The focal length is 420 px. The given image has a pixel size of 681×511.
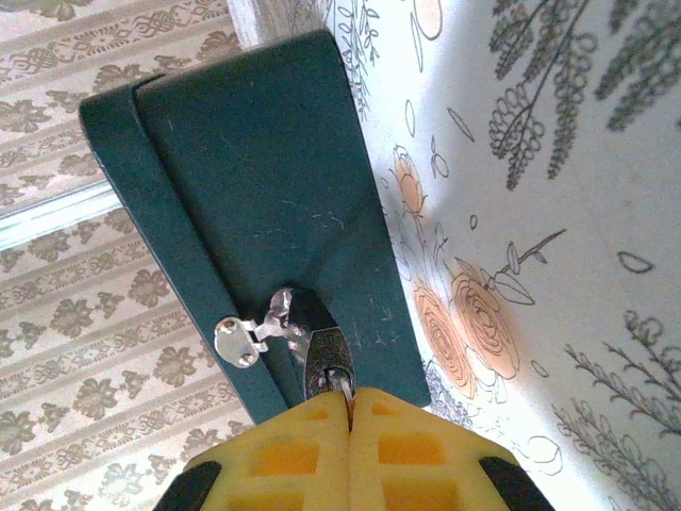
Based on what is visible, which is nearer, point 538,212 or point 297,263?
point 538,212

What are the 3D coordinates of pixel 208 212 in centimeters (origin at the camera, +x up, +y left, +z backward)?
(1.3, 4.0, -12.3)

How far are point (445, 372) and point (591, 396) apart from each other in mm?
86

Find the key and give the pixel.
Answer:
(346, 386)

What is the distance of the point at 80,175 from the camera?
67.4 cm

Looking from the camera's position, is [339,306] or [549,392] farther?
[339,306]

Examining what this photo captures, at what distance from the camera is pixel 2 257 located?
0.714m

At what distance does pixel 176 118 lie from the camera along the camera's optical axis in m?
0.109

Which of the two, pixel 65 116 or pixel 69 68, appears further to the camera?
pixel 65 116

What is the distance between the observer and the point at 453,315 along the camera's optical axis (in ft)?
0.375

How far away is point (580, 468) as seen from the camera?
0.076 m

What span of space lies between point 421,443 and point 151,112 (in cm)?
10.0

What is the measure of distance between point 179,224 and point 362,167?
0.192ft

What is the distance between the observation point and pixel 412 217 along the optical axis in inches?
4.55

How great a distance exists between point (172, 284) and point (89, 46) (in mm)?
469

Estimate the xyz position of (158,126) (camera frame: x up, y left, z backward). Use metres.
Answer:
(0.034, 0.049, -0.108)

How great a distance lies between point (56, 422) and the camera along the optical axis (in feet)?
2.183

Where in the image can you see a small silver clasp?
(236,343)

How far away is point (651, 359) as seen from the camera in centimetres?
4.8
